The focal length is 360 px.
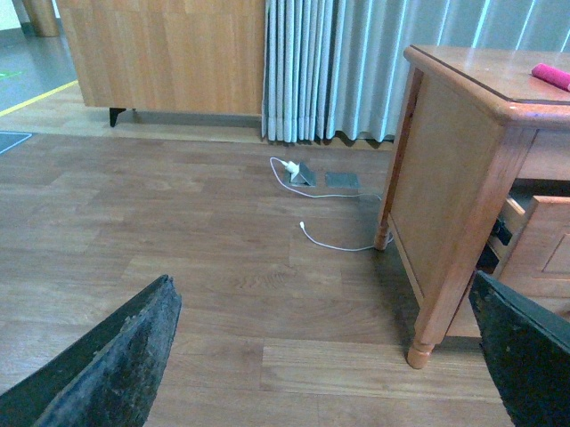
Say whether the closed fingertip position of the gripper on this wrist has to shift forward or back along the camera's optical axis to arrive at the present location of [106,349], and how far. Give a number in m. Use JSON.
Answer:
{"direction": "back", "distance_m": 0.033}

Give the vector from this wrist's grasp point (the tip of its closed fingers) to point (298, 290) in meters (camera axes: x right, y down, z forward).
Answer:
(0.024, 0.157, 0.763)

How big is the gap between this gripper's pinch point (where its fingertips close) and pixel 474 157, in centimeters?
44.1

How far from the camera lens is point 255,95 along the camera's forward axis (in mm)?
1613

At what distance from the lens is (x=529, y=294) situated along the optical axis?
534mm

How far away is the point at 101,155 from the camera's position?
4.790 feet

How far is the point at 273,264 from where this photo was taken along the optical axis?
0.944m

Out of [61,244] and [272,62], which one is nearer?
[61,244]

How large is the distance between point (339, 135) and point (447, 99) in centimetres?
120.0

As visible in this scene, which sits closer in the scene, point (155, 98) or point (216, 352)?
point (216, 352)

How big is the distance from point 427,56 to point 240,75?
3.568 ft

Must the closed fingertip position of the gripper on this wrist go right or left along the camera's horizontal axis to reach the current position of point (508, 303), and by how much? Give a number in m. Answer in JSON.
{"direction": "right", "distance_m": 0.042}

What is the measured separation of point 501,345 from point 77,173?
4.940 feet

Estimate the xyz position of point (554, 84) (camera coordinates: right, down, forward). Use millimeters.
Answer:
(342, -170, 446)

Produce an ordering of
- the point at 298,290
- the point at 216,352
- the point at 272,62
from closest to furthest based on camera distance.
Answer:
the point at 216,352, the point at 298,290, the point at 272,62

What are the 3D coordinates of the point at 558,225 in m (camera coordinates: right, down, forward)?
(0.360, 0.009, 0.462)

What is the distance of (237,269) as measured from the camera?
3.018ft

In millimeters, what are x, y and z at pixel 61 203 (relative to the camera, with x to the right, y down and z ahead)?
(-727, -49, 1145)

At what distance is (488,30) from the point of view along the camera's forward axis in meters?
1.393

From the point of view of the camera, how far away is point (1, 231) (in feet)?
3.329

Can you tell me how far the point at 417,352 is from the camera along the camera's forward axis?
2.172 ft

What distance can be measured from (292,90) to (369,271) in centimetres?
87.8

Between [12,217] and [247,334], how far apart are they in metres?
0.853

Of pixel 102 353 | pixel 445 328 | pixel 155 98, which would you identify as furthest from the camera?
pixel 155 98

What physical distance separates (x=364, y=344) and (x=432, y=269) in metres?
0.232

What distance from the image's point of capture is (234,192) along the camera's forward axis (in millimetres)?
1251
